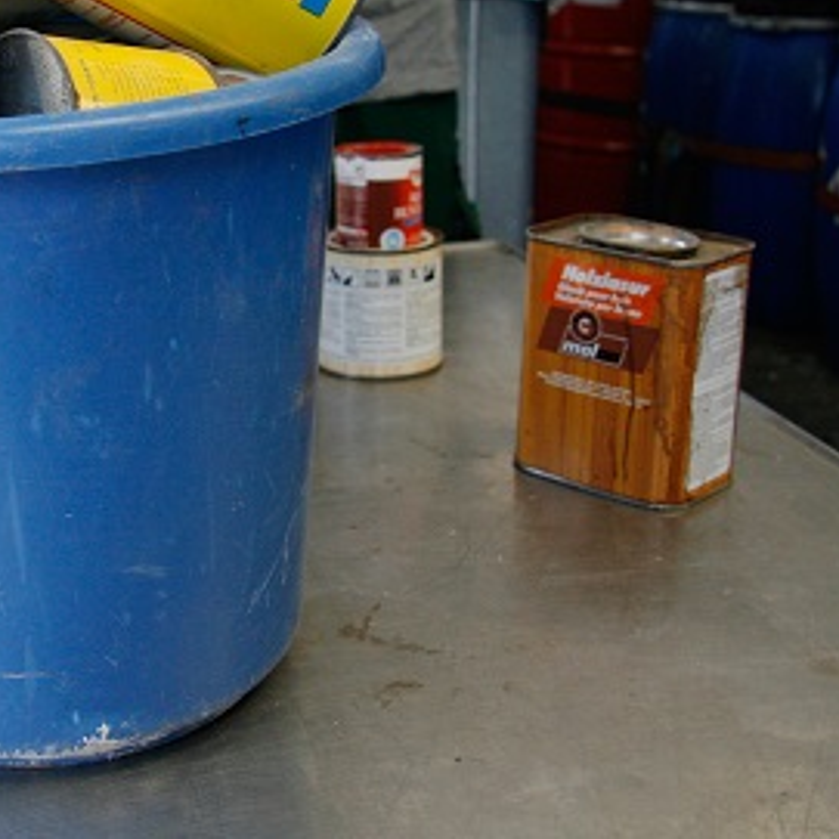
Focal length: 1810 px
[request] Estimate how far from the lens point (695, 181) is. Give it in centimetres. Number only.
[reply] 282
[request] Estimate how far from the lens the blue plastic bucket at (29, 388) is. Give it in centimetres. Number only.
[reply] 70
[request] Please report how much more distance separates the camera from point (725, 63) than from the brown wood stain tin at (633, 357). Give it in centimetres. Number only.
[reply] 180
